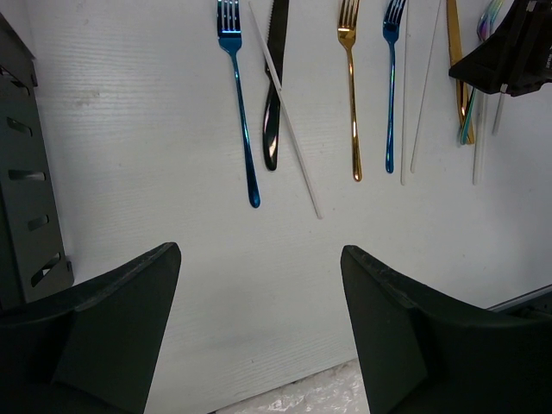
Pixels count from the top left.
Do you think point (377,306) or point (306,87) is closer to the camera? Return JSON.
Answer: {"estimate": "point (377,306)"}
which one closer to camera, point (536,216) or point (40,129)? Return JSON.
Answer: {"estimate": "point (40,129)"}
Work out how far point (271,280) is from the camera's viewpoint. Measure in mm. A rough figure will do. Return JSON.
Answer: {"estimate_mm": 368}
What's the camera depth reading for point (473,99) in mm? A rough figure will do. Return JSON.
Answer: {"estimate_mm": 461}
